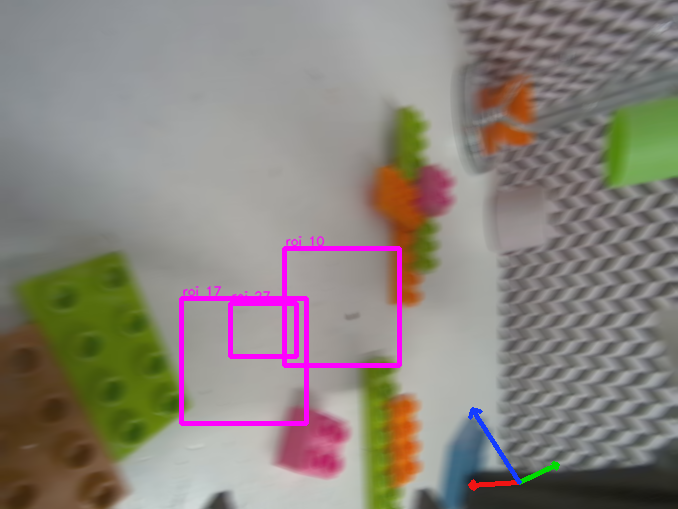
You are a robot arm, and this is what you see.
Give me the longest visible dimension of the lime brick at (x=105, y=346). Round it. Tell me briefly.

Approximately 6 cm.

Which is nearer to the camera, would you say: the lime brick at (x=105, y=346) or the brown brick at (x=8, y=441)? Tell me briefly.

The brown brick.

